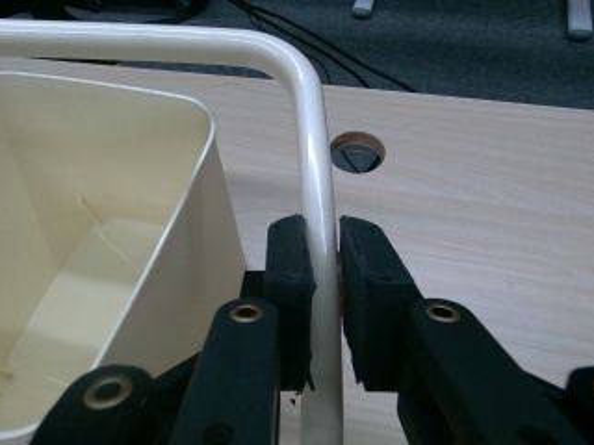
> distance from the bar near (x=314, y=139) to pixel (x=206, y=56)? (in centimetres) Return JSON.
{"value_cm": 5.1}
> distance from pixel (x=78, y=110) to pixel (x=422, y=139)? (in centimetres) Return JSON.
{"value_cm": 27.4}
> distance from pixel (x=43, y=95) to pixel (x=288, y=160)? (in centimetres) Return JSON.
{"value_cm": 19.3}
> distance from pixel (x=381, y=169) to pixel (x=338, y=284)? (in centimetres) Return JSON.
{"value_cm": 27.5}
